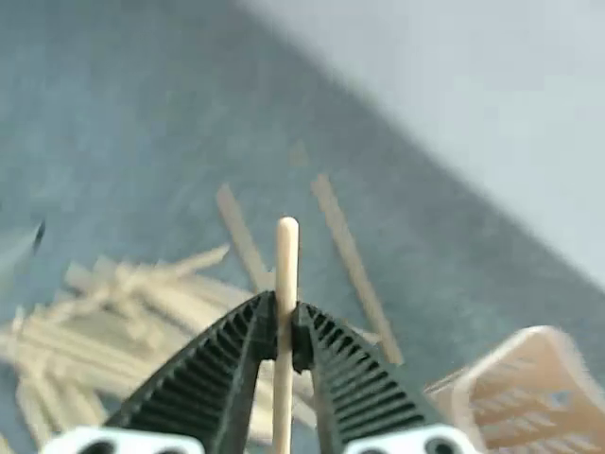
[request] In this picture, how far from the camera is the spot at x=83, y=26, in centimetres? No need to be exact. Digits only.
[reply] 51
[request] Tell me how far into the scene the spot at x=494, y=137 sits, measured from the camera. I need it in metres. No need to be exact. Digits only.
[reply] 0.46
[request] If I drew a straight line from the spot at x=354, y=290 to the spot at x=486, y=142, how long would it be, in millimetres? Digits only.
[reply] 225
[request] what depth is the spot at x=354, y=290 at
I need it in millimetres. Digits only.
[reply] 394
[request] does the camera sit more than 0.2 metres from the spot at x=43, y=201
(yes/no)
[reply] yes
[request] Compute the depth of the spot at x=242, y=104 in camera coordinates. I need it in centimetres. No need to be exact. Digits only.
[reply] 50
